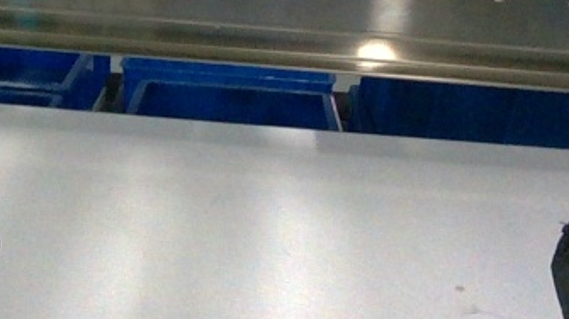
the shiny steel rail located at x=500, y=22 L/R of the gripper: Right
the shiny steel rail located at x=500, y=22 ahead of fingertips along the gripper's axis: 37.7 cm
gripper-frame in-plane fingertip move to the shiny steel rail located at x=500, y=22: 19.4 cm to the right, 14.7 cm down
